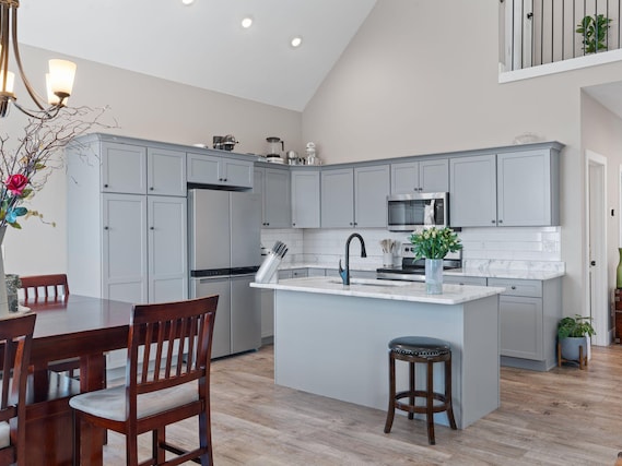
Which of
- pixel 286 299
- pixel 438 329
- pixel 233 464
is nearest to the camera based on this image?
pixel 233 464

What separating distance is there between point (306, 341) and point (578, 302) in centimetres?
290

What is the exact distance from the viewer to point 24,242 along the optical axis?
4732 mm

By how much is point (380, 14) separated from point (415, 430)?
534 cm

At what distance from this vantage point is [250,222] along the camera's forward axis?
5883mm

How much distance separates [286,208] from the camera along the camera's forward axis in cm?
699

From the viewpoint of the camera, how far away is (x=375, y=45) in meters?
6.92

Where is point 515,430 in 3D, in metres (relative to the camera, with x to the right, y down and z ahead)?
(1.33, 1.29, 3.43)

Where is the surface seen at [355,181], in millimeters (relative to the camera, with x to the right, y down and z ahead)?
(564, -645, 6649)

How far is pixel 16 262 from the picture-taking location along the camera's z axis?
4678 mm

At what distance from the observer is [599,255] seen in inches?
238

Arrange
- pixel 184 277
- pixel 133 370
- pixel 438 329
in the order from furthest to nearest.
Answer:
pixel 184 277
pixel 438 329
pixel 133 370

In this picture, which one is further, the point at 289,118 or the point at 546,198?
the point at 289,118

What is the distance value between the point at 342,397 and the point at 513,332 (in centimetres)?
198

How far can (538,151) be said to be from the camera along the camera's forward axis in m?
5.23

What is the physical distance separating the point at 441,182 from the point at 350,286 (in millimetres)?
2305

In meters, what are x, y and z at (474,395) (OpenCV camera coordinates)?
(1.12, 1.11, 3.59)

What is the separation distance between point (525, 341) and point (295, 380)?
223 cm

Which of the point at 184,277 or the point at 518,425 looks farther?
the point at 184,277

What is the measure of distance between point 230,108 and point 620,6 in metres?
4.58

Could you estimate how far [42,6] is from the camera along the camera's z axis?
4.59 meters

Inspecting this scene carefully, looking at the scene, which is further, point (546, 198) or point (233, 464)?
point (546, 198)

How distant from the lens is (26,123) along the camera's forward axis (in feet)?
15.8
